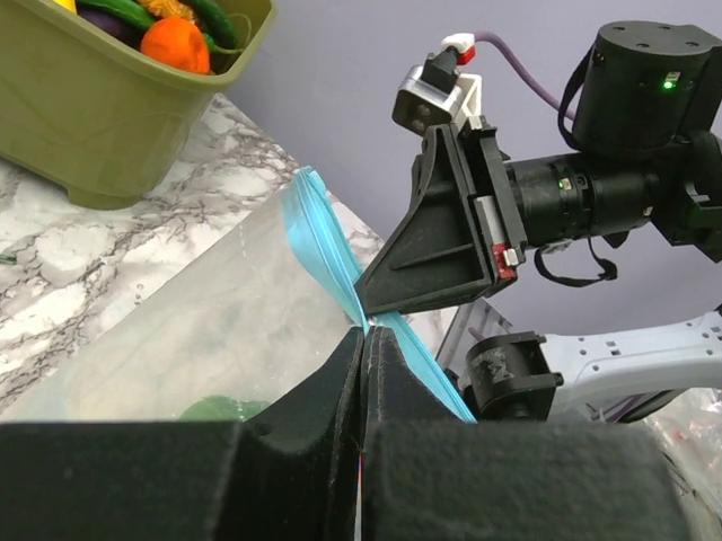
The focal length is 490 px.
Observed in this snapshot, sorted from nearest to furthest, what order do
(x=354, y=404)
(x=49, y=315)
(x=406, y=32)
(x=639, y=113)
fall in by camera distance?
(x=354, y=404), (x=639, y=113), (x=49, y=315), (x=406, y=32)

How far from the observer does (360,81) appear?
0.720 metres

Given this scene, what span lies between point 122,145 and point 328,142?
400 mm

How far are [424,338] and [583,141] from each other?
39.4 cm

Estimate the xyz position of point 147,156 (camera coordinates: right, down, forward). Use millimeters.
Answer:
(-183, -98, 432)

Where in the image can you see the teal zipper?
[318,239]

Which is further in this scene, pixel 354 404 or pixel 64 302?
pixel 64 302

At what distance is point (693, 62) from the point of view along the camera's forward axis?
0.232 meters

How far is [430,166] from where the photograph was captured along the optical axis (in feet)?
0.915

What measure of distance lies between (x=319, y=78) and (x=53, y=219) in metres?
0.443

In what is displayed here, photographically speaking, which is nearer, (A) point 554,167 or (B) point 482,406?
(A) point 554,167

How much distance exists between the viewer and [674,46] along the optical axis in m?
0.236

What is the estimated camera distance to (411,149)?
72.8 centimetres

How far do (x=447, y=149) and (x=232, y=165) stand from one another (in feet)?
1.406

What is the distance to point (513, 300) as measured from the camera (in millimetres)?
761

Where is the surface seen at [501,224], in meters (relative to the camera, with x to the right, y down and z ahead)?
(0.077, -0.025, 0.264)

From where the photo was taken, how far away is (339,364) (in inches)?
4.32

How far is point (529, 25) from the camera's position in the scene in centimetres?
61.5
